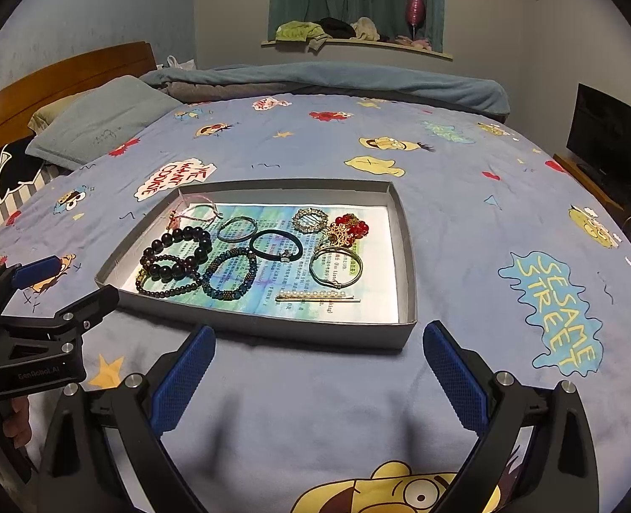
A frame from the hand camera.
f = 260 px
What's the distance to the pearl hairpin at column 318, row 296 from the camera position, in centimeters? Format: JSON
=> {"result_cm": 21.1}
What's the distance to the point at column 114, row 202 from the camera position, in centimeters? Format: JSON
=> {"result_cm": 36.8}
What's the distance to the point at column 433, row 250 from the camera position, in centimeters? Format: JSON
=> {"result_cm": 24.5}
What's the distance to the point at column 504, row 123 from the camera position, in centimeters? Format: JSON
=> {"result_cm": 84.5}
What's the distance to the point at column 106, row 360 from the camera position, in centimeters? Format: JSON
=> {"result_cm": 16.3}
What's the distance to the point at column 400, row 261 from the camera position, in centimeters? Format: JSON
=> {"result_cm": 21.8}
